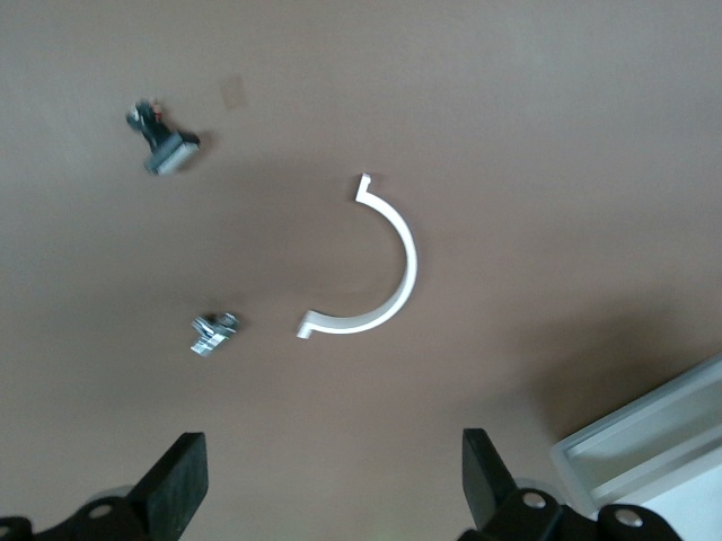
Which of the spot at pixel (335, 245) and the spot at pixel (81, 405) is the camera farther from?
spot at pixel (81, 405)
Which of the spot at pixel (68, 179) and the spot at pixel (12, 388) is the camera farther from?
spot at pixel (12, 388)
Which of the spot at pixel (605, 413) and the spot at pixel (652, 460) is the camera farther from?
spot at pixel (605, 413)
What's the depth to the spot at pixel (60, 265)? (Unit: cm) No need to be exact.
48
